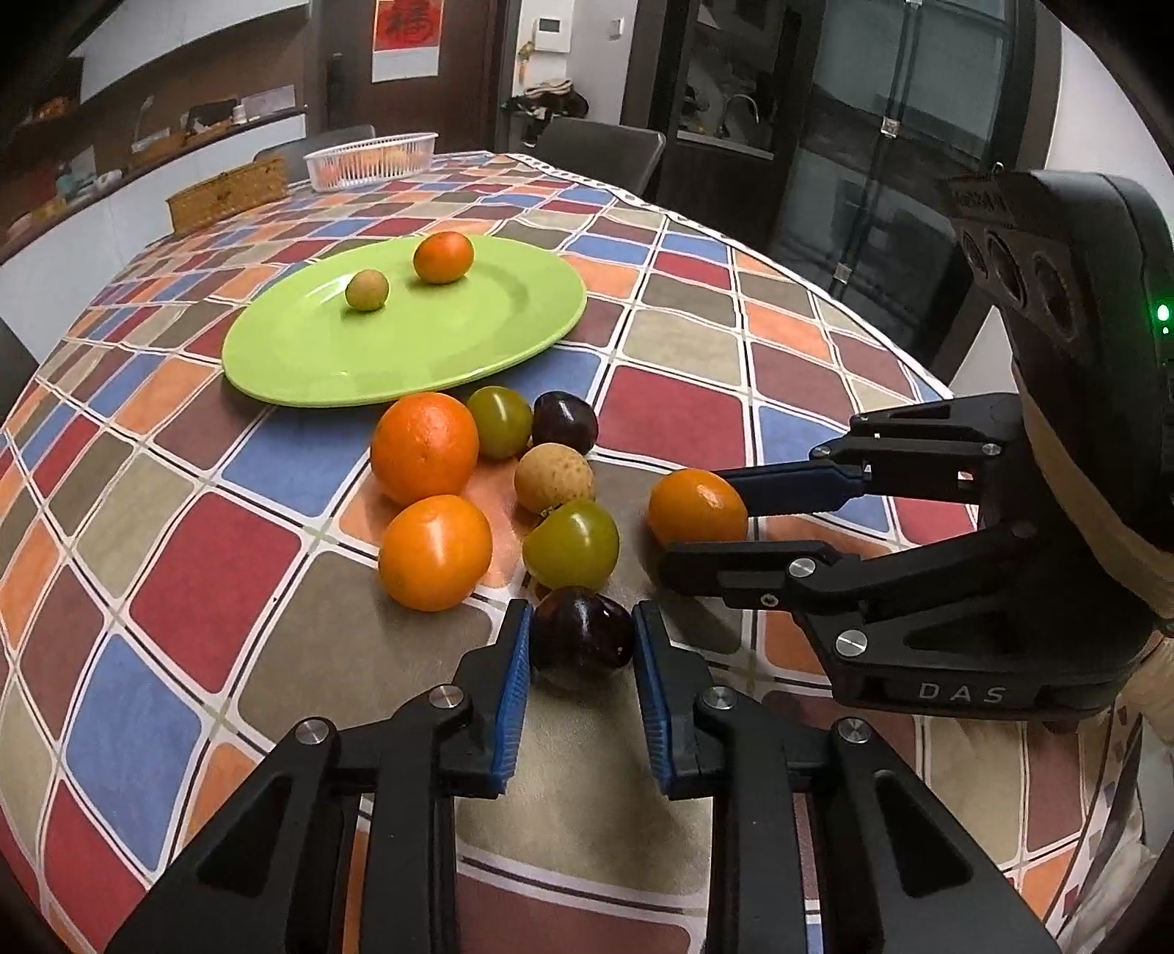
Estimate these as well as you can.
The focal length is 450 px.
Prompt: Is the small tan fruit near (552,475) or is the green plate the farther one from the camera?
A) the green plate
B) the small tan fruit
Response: A

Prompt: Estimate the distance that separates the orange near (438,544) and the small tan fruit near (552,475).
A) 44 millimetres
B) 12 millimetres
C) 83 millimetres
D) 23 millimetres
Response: A

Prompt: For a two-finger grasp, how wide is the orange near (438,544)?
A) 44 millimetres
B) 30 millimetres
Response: B

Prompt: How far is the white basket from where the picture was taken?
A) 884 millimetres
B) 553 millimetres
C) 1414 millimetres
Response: B

